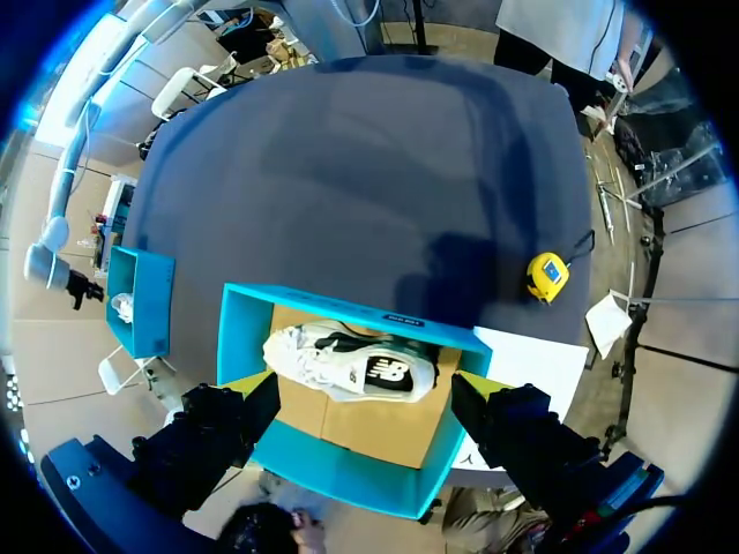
[INFO] the surface at [573, 294] range from camera: 33cm
[INFO] depth reading for the surface at [434, 176]: 40cm
[INFO] viewer distance to the surface at [307, 420]: 43cm
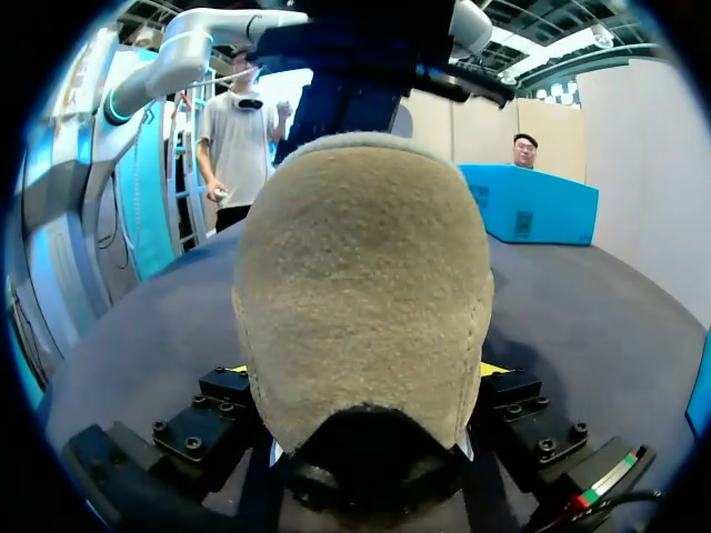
[INFO] the surface at [230, 359] range from camera: 14cm
[INFO] depth reading for the surface at [278, 378]: 5cm
[INFO] viewer distance to the surface at [238, 362]: 14cm
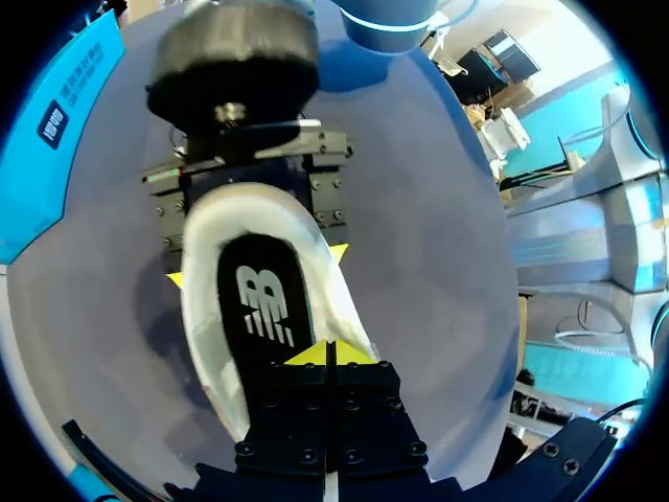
[INFO] the surface at [407, 78] range from camera: 26cm
[INFO] depth reading for the surface at [190, 364]: 15cm
[INFO] viewer distance to the surface at [484, 242]: 26cm
